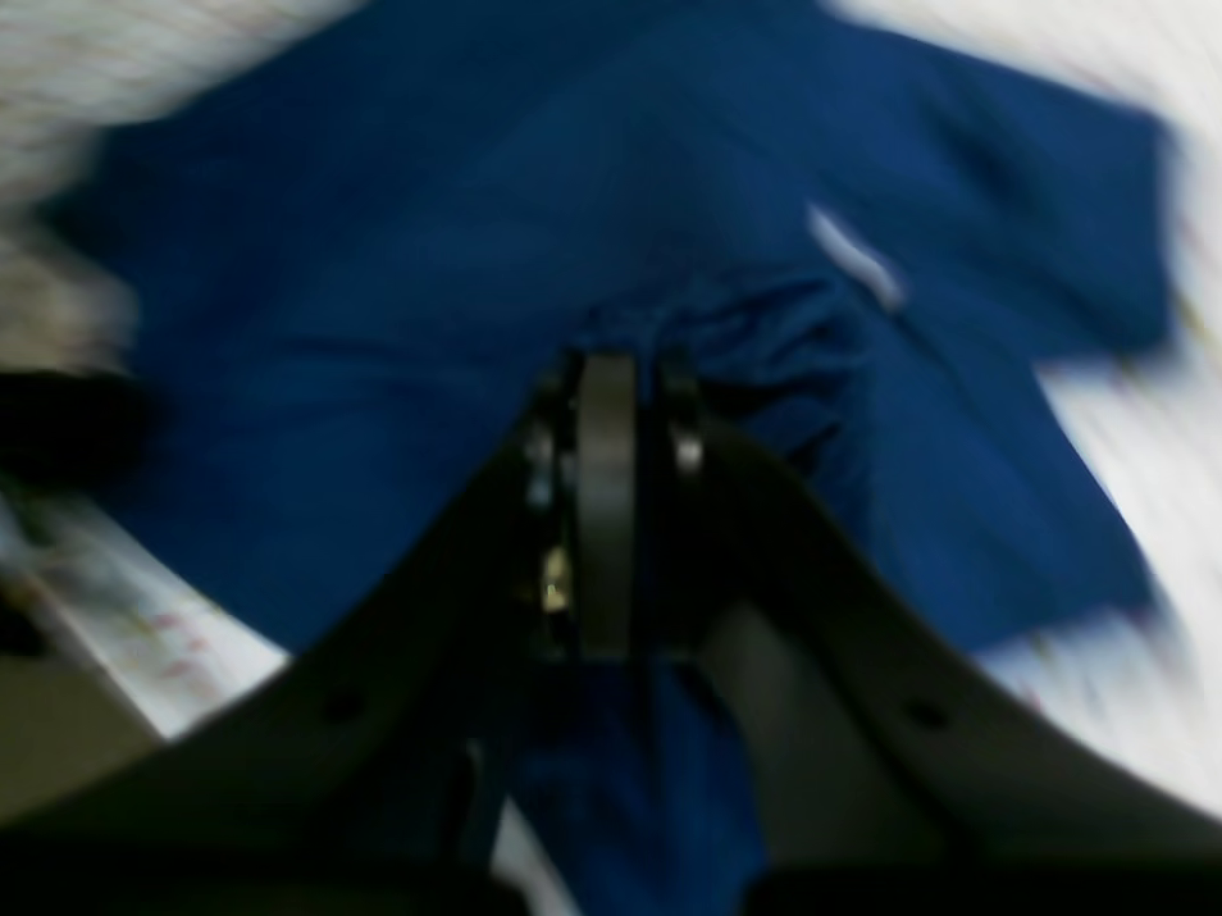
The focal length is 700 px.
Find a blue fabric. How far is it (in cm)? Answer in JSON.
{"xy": [502, 183], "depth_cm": 34.9}
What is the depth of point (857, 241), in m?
0.321
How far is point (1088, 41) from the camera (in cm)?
33.4
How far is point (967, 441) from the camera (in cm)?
29.5
